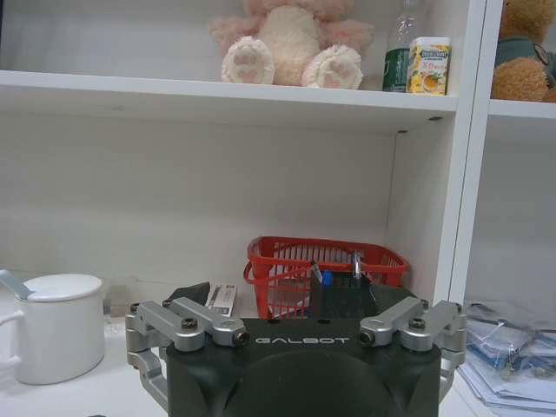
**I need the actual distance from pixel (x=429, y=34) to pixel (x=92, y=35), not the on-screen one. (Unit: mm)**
605 mm.

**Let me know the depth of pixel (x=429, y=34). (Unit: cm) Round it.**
50 cm.

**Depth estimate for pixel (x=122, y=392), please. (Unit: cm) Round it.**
35 cm.

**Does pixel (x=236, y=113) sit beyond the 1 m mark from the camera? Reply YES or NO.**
NO.

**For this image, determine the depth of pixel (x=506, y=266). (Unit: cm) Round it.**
66 cm.

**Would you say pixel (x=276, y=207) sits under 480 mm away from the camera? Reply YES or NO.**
NO.

